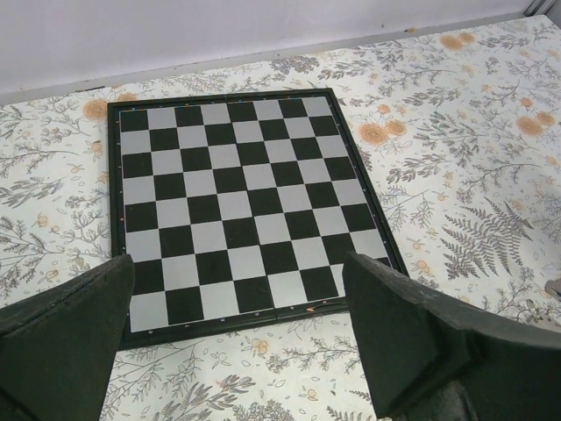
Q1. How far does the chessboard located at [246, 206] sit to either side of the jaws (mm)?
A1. 7 mm right

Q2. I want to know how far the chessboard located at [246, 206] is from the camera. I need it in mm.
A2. About 439 mm

